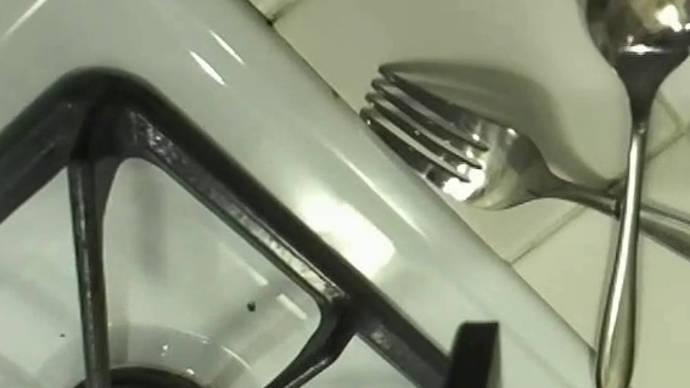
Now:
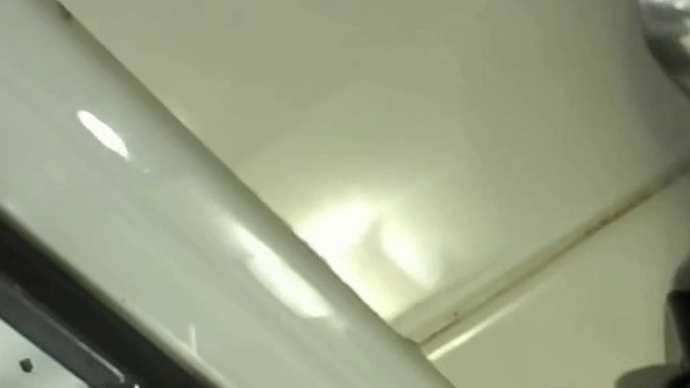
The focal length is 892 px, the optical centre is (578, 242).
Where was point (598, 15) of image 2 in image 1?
[603, 80]
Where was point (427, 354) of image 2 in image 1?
[515, 268]
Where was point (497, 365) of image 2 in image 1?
[553, 272]
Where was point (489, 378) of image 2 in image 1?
[549, 280]
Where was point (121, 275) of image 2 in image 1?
[343, 235]
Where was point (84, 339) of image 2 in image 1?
[323, 273]
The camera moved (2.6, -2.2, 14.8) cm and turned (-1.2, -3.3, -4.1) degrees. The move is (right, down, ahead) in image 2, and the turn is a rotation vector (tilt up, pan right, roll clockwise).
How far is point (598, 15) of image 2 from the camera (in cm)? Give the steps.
Match in image 1: (603, 80)
Lens distortion: small
With the camera's turn undone = (603, 80) rotated by (1.2, 3.3, 4.1) degrees = (667, 64)
Parallax in x = 667 - 598 = 69 px
Pixels from centre = 667 - 578 = 89 px
Depth = (focal length * move right - pixels from centre * move ahead) / parallax = (892 * 2.6 - 89 * 14.8) / 69 = (2319.2 - 1317.2) / 69 = 1002 / 69 = 14.5 cm
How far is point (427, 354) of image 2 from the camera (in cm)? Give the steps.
Match in image 1: (515, 268)
Lens distortion: small
With the camera's turn undone = (515, 268) rotated by (1.2, 3.3, 4.1) degrees = (565, 247)
Parallax in x = 565 - 427 = 138 px
Pixels from centre = 565 - 578 = -13 px
Depth = (focal length * move right - pixels from centre * move ahead) / parallax = (892 * 2.6 - (-13) * 14.8) / 138 = (2319.2 - (-192.4)) / 138 = 2511.6 / 138 = 18.2 cm
